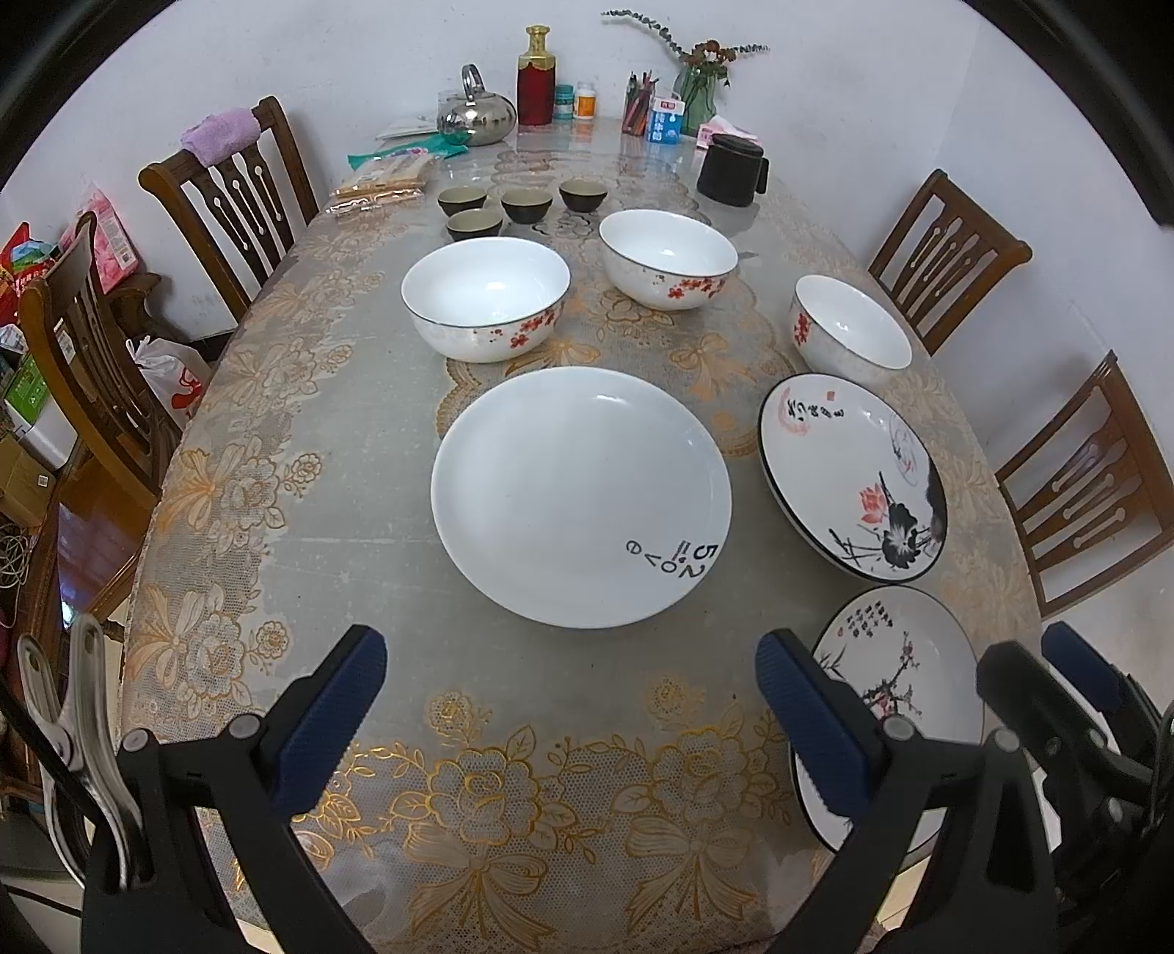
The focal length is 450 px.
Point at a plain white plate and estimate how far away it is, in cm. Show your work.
Pixel: (580, 500)
Edges: (430, 498), (731, 498)
Apparent size = 731 - 430 = 301 px
Actual size ≈ 17.6 cm
Distance from the camera = focal length · actual size / apparent size = 450 · 17.6 / 301 = 26.3 cm
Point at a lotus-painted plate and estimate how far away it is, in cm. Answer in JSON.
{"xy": [852, 478], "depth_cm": 29.8}
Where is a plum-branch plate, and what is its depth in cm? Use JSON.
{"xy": [903, 705], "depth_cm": 21.3}
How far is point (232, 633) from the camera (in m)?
0.222
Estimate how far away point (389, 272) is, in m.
0.401
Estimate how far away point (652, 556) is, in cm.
26.1
